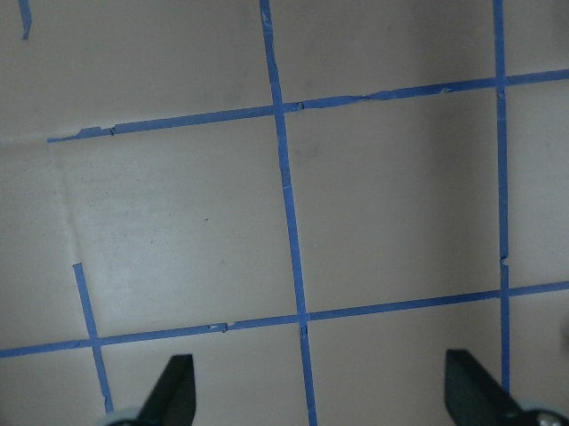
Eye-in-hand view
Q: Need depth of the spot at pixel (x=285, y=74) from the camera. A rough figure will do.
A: 43 cm
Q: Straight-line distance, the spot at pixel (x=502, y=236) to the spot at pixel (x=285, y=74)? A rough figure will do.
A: 31 cm
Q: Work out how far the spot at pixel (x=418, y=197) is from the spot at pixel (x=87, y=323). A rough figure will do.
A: 41 cm
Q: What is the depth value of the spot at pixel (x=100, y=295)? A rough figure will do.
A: 47 cm
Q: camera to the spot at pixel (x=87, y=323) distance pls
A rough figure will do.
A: 48 cm
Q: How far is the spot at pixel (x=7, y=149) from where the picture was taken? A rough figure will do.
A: 44 cm
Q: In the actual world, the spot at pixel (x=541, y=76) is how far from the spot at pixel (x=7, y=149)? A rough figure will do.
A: 58 cm
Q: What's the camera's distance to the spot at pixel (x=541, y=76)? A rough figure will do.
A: 44 cm
